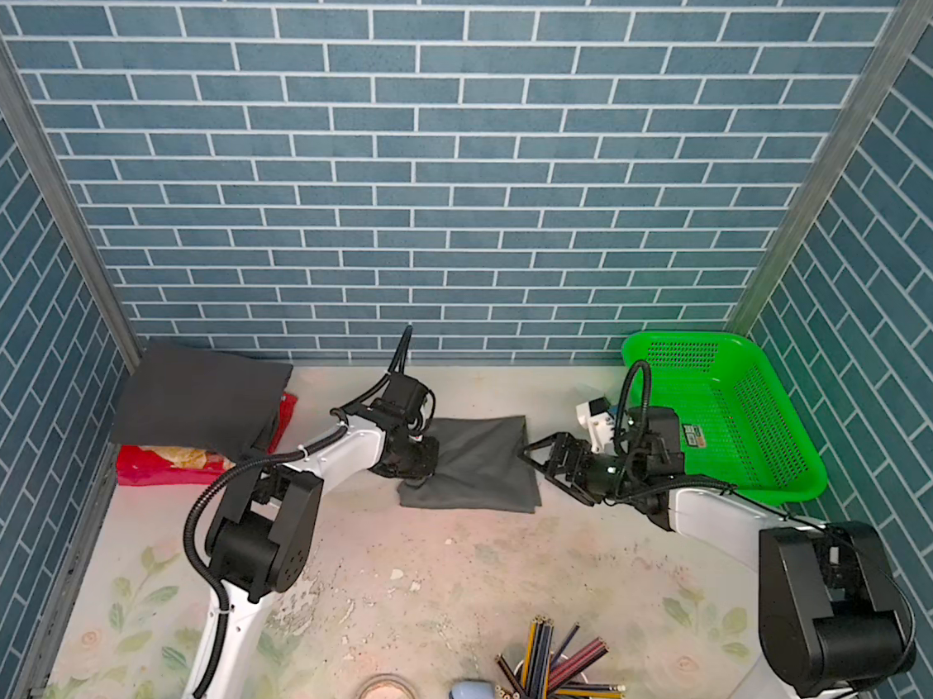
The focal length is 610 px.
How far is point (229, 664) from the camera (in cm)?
62.8
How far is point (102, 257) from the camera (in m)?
1.071
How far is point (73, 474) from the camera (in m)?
1.043
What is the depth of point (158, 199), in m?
0.994
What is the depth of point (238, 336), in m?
1.225
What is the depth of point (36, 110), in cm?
87.9
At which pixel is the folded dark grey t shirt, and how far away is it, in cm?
(202, 396), 101.2 cm
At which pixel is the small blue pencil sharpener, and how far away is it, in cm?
(463, 696), 79.3 cm
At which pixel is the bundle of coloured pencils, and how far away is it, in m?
(547, 684), 0.759 m
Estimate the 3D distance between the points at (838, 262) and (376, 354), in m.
0.805
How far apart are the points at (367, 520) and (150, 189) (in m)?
0.639
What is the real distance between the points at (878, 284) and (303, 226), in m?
0.871
